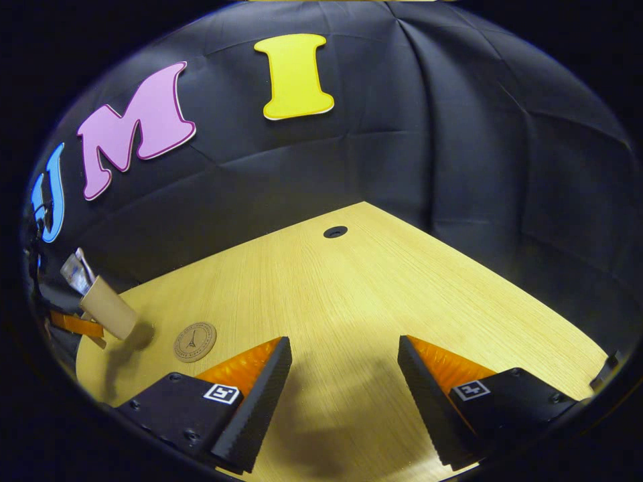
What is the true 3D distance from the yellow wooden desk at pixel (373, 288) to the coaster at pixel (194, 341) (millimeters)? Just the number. 280
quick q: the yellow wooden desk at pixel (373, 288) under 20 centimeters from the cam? no
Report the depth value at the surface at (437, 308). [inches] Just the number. 8.2
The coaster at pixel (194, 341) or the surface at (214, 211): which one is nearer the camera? coaster at pixel (194, 341)
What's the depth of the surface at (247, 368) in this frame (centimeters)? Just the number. 9.9
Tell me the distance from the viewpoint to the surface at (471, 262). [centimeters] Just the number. 25.9
